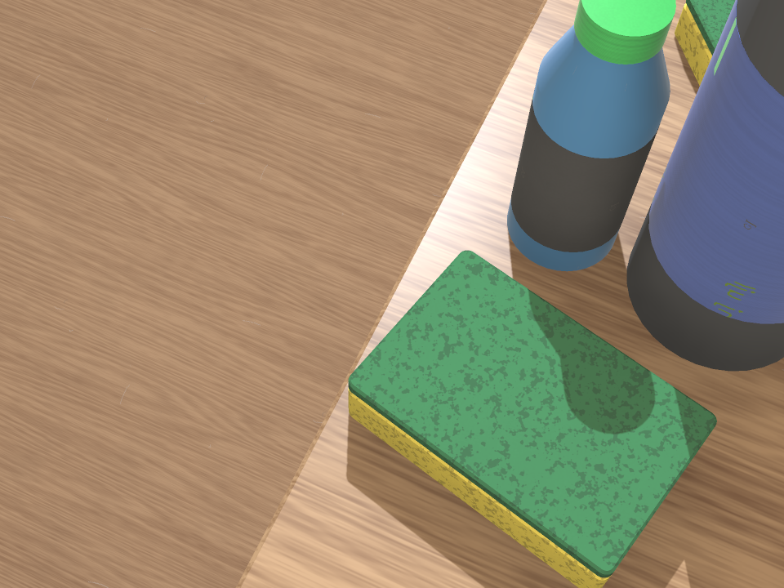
The point at (328, 377) vs the bottle located at (590, 131): is the first one nearer the camera? Reply YES or NO.
NO.
Is the camera closer to the sponge located at (528, 418) than to the point at (169, 510)? Reply YES or NO.
YES.
Estimate how far from the lens the point at (721, 579) is. [inches] No need to be exact.
16
What's the depth of the point at (550, 393) in this frame? [inches] No need to be exact.
16
The point at (665, 243) and the point at (751, 204): which of them is farther from the lens?
point at (665, 243)
So how far away from us is the point at (514, 483) in this picture? [inches] No need to be exact.
15
